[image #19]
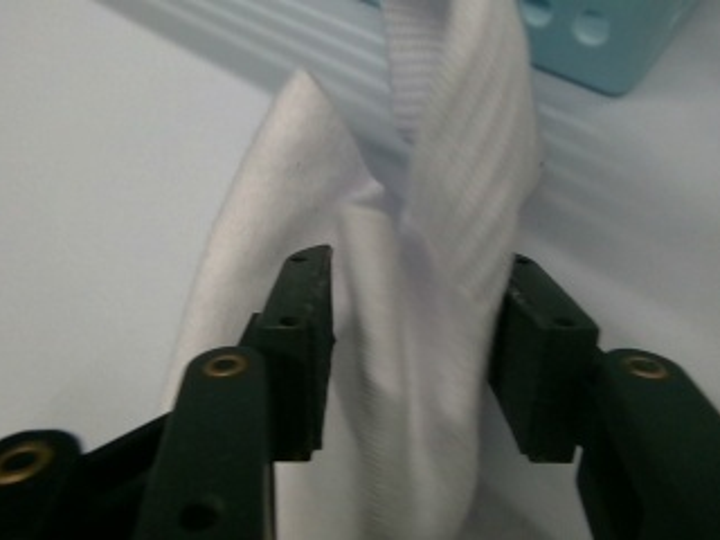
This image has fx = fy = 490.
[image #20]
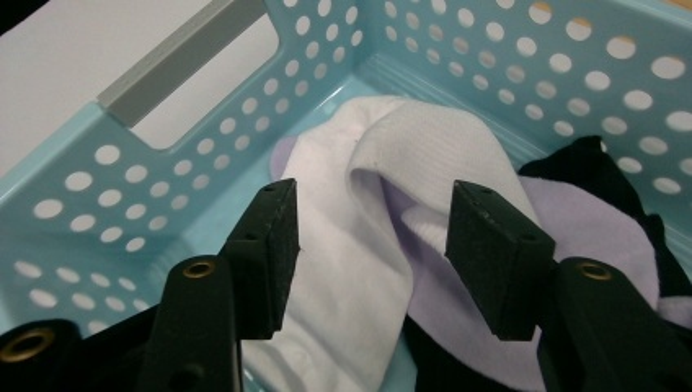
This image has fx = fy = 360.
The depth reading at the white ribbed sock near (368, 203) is 0.152 m.
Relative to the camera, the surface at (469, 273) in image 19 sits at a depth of 0.092 m.
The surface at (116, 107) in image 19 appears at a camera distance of 0.183 m.
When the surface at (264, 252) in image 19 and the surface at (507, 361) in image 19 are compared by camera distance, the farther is the surface at (264, 252) in image 19.
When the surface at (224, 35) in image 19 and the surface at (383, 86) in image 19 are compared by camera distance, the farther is the surface at (224, 35) in image 19.
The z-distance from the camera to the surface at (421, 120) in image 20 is 0.156 m.
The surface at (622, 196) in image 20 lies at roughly 0.135 m from the camera.
